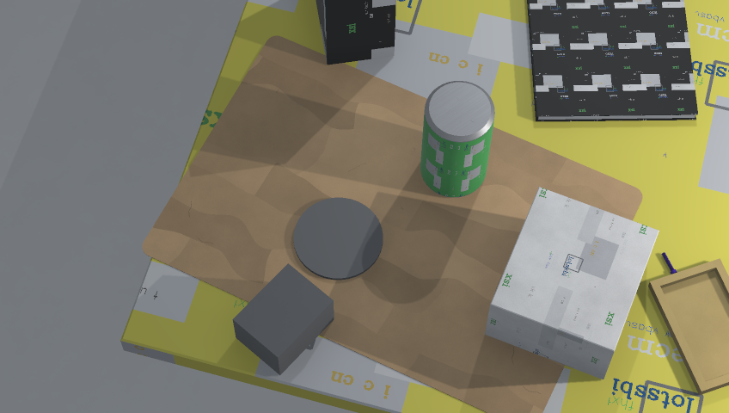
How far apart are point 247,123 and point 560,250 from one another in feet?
1.168

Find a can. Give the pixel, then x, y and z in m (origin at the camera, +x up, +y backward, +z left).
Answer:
(456, 138), at (0.063, -1.509, -0.086)

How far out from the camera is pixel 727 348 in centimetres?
154.3

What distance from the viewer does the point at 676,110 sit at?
165.0cm

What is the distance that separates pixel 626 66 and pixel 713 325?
0.954 ft

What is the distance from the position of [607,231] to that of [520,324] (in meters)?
0.121

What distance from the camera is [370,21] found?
1624 mm

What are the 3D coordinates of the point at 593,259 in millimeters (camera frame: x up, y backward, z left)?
(-49, -1506, -212)

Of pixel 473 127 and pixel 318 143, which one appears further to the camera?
pixel 318 143

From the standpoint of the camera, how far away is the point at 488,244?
1593 millimetres

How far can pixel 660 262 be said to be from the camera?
1.586m

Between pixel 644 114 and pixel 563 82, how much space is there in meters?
0.088

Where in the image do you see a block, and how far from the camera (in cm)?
(284,318), 150.8 cm

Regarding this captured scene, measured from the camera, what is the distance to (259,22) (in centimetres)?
170.9

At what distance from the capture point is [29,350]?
255.5 cm

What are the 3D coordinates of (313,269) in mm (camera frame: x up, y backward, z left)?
(-61, -1576, 50)

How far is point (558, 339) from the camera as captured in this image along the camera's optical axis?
1.492m

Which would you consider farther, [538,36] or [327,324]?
[538,36]
